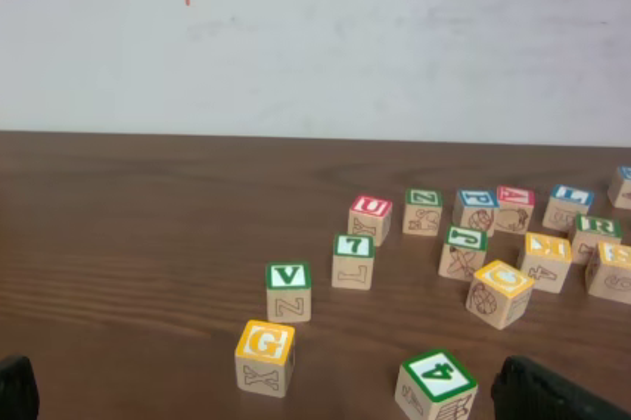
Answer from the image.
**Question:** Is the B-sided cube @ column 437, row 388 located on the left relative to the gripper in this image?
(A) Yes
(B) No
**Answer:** B

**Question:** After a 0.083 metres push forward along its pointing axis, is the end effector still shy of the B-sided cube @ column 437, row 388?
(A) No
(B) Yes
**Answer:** B

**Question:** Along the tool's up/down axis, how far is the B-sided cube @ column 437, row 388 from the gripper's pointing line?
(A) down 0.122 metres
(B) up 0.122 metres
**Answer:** A

